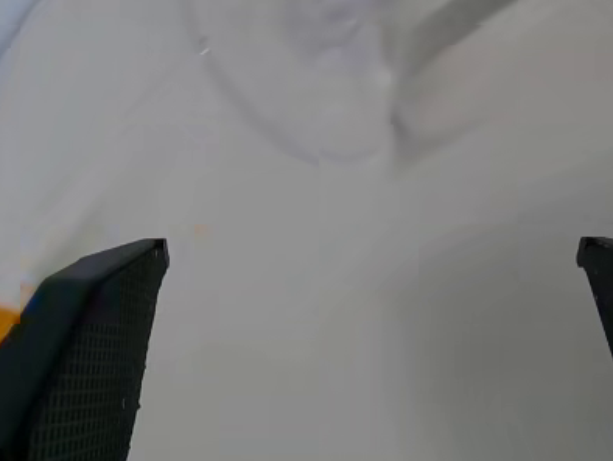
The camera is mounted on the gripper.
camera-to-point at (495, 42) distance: 16.3 cm
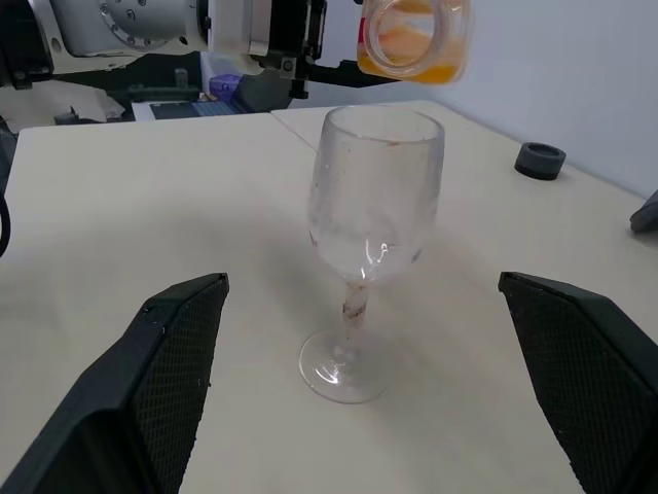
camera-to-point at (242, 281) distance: 35.4 cm
